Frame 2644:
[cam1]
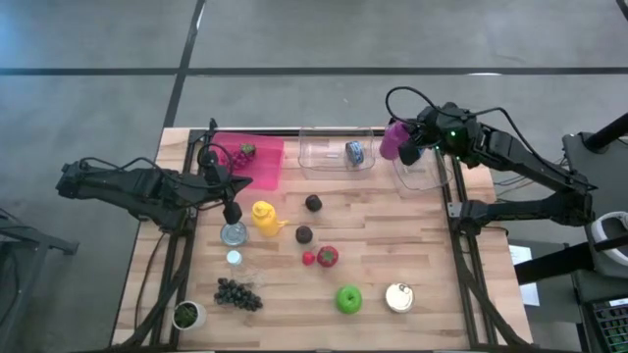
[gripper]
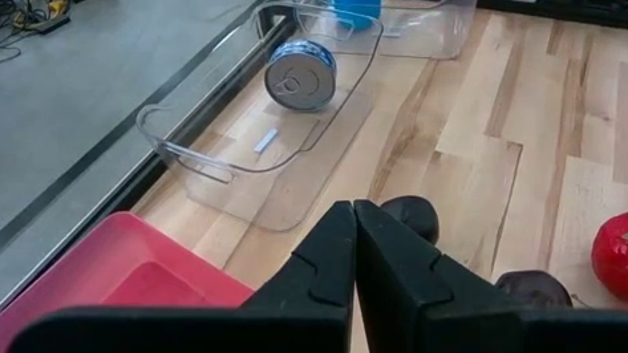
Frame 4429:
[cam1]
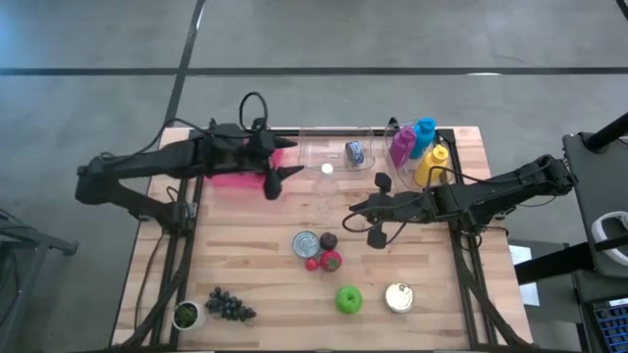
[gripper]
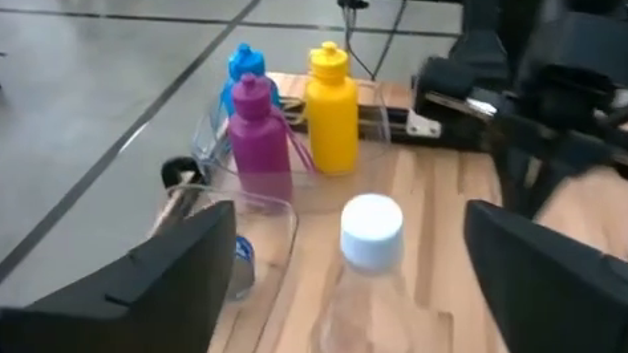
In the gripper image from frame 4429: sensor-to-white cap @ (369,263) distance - 0.205 metres
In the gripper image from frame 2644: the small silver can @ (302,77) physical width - 0.086 metres
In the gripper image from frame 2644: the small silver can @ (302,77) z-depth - 0.509 metres
